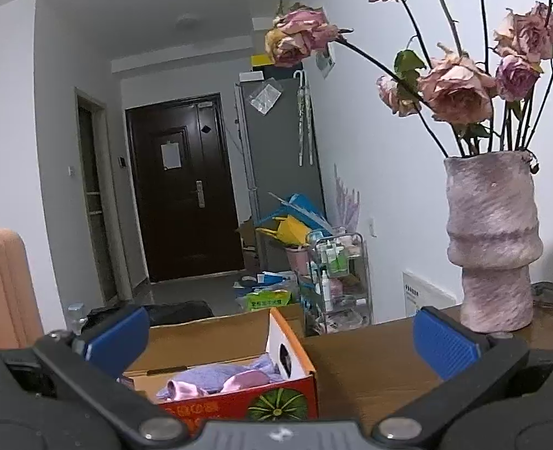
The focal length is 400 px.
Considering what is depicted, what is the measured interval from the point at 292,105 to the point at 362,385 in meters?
2.81

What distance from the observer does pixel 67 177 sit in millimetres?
2976

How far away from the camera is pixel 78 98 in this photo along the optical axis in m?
3.38

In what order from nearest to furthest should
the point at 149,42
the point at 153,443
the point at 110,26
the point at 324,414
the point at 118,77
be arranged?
the point at 153,443, the point at 324,414, the point at 110,26, the point at 149,42, the point at 118,77

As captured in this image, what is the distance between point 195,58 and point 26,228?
290.2 centimetres

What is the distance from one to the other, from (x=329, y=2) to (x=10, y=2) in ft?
8.10

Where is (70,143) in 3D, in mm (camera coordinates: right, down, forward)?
(-1745, -676, 3102)

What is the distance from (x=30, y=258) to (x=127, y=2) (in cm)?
227.4

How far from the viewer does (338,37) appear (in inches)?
15.44

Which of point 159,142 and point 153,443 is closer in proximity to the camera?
point 153,443

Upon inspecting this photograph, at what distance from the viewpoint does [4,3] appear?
231.9cm

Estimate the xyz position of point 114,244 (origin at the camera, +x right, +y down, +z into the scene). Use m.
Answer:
(-1.673, 0.211, 3.996)

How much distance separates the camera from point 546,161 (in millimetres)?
605

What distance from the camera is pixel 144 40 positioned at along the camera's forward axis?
395.8cm

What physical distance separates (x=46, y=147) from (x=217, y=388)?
2.85 m

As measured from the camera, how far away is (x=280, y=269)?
10.170 ft

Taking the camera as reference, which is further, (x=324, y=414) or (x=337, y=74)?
(x=337, y=74)

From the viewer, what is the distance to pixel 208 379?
1.376 feet

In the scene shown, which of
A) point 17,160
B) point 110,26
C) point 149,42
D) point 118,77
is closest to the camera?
point 17,160

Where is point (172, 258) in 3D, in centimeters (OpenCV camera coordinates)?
(-126.4, 41.8, 486.9)

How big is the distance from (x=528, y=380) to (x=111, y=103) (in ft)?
15.87

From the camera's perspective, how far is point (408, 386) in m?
0.41

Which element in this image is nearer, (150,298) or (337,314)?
(337,314)
